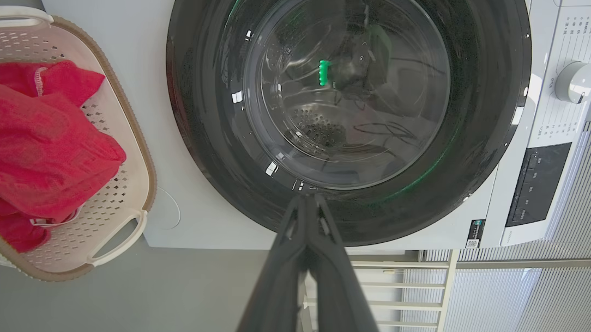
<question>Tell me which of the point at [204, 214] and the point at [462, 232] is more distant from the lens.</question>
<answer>The point at [204, 214]</answer>
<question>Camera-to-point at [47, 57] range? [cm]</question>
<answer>Around 32.6 centimetres</answer>
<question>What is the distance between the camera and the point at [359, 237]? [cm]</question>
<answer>Around 39.3 centimetres</answer>
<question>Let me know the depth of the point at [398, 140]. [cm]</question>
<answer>Around 36.6 centimetres</answer>
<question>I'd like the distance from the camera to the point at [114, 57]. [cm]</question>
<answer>Around 38.1 centimetres</answer>
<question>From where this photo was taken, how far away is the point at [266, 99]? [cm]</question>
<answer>Around 38.7 centimetres</answer>
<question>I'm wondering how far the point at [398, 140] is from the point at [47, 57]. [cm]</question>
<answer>Around 46.7 centimetres</answer>
